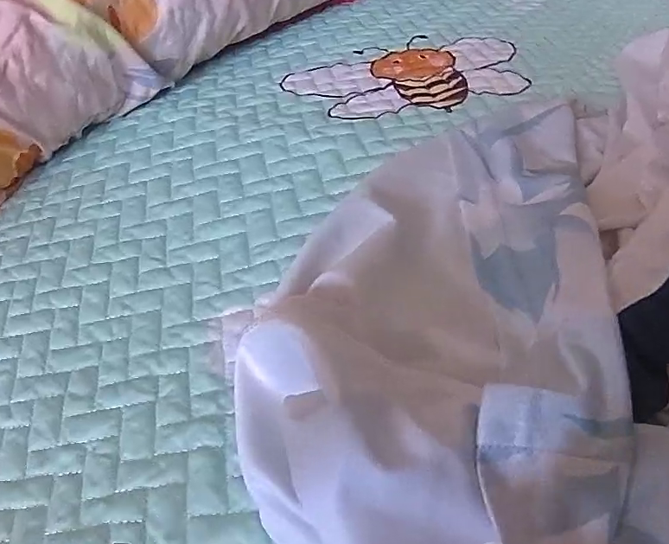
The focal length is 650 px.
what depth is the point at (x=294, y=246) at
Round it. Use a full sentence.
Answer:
The z-distance from the camera to the point at (x=294, y=246) is 33 cm.
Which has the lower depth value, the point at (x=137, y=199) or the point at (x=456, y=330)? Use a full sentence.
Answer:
Of the point at (x=137, y=199) and the point at (x=456, y=330), the shallower in depth is the point at (x=456, y=330).
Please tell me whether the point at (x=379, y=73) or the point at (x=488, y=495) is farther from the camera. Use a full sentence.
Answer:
Of the point at (x=379, y=73) and the point at (x=488, y=495), the one sitting further away is the point at (x=379, y=73).
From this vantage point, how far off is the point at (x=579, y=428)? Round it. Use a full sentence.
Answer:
The camera sees the point at (x=579, y=428) at a depth of 18 cm.
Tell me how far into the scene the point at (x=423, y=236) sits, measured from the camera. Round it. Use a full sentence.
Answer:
The camera is separated from the point at (x=423, y=236) by 29 cm.
